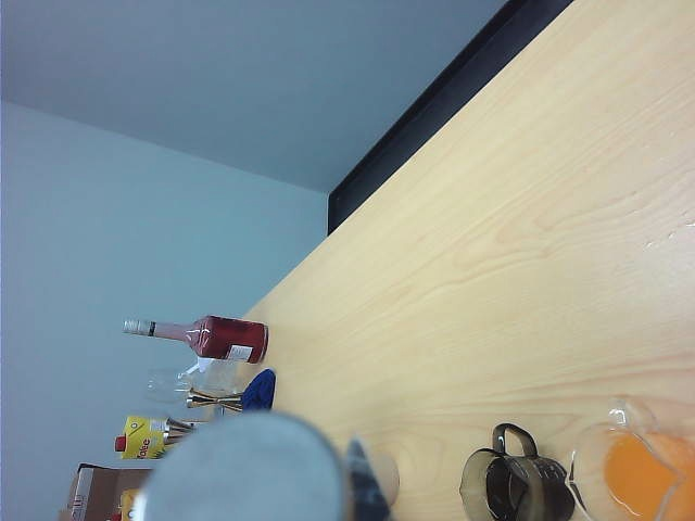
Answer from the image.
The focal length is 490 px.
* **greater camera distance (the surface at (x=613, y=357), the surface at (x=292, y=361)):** the surface at (x=292, y=361)
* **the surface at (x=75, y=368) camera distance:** 1774 mm
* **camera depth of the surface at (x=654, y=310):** 340 mm
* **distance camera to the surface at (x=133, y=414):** 1802 mm
